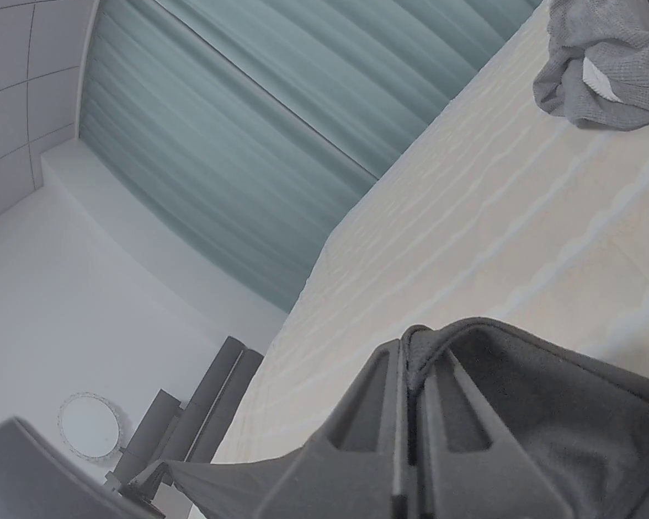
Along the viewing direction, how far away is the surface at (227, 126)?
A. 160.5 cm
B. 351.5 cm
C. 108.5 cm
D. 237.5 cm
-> A
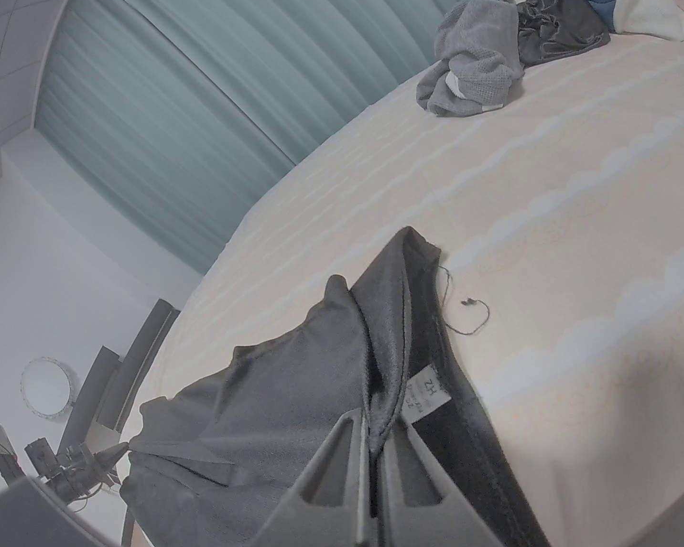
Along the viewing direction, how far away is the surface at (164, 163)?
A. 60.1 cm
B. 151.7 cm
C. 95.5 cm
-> B
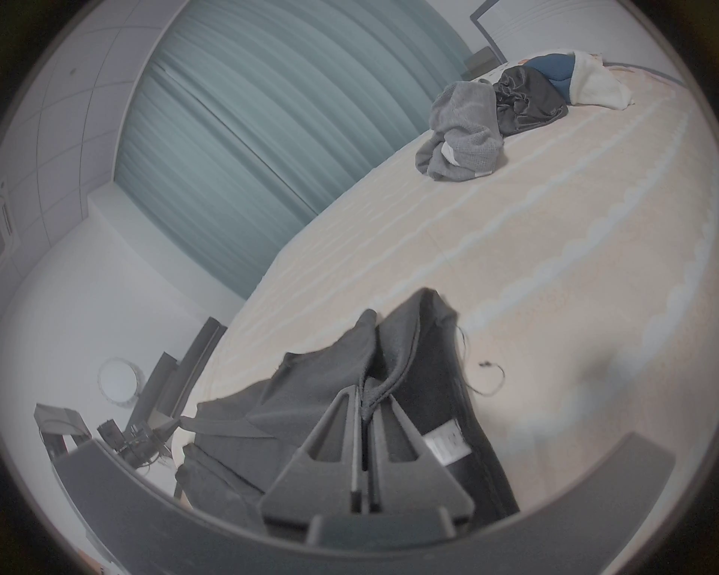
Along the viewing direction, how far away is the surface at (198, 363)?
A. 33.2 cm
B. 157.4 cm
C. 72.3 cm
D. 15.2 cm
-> B
